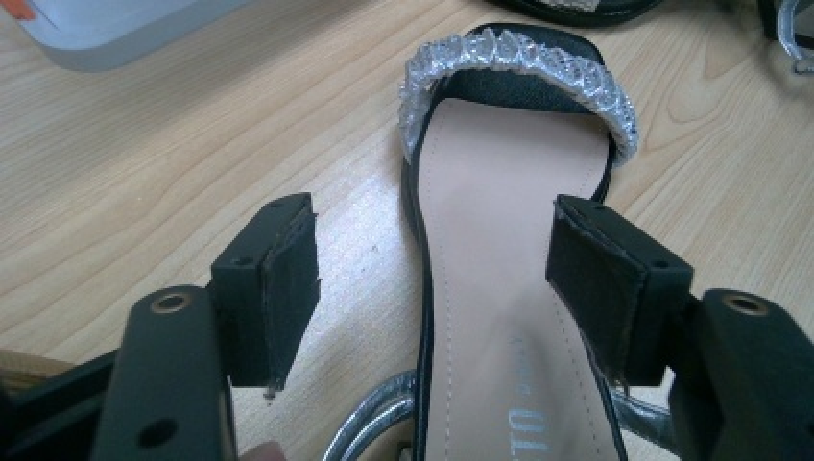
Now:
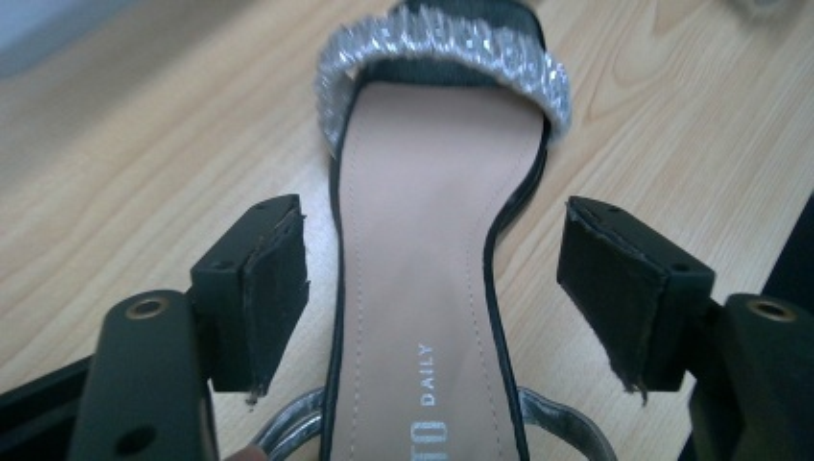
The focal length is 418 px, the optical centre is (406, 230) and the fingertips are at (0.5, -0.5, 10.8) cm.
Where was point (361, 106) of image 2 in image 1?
[438, 117]
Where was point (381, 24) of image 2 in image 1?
[469, 40]
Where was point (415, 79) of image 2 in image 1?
[488, 98]
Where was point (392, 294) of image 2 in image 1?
[478, 287]
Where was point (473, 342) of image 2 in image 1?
[561, 339]
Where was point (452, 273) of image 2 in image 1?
[533, 274]
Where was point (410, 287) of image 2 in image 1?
[494, 282]
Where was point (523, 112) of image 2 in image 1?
[588, 135]
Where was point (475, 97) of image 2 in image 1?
[542, 119]
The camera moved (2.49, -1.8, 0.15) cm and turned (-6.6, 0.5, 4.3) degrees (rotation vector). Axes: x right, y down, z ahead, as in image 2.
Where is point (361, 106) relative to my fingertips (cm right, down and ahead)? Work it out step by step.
In image 1: (438, 117)
Lens distortion: small
Corrected for the turn = (438, 117) rotated by (6.6, -0.5, -4.3) degrees = (425, 61)
Disparity in x = 425 − 361 = 64 px
Pixels from centre = 425 − 406 = 19 px
Depth = (focal length × move right − pixels from centre × move ahead) / disparity = (418 × 2.49 − 19 × 0.15) / 64 = (1040.82 − 2.85) / 64 = 1037.97 / 64 = 16.2 cm
Right of the camera = (x − centre x) × depth / focal length = (361 − 406) × 16.2 / 418 = -1.7 cm
Down from the camera = (y − centre y) × depth / focal length = (106 − 230) × 16.2 / 418 = -4.8 cm
From the fingertips = (right, down, depth) − fingertips = (-1.7, -4.8, 16.2) − (0.5, -0.5, 10.8) = (-2.2, -4.3, 5.4) cm
Between the fingers? no
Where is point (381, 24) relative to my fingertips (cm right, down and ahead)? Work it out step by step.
In image 1: (469, 40)
Lens distortion: small
Corrected for the turn = (469, 40) rotated by (6.6, -0.5, -4.3) degrees = (452, -26)
Disparity in x = 452 − 381 = 71 px
Pixels from centre = 452 − 406 = 46 px
Depth = (focal length × move right − pixels from centre × move ahead) / disparity = (418 × 2.49 − 46 × 0.15) / 71 = (1040.82 − 6.9) / 71 = 1033.92 / 71 = 14.6 cm
Right of the camera = (x − centre x) × depth / focal length = (381 − 406) × 14.6 / 418 = -0.9 cm
Down from the camera = (y − centre y) × depth / focal length = (24 − 230) × 14.6 / 418 = -7.2 cm
From the fingertips = (right, down, depth) − fingertips = (-0.9, -7.2, 14.6) − (0.5, -0.5, 10.8) = (-1.4, -6.7, 3.8) cm
Between the fingers? no
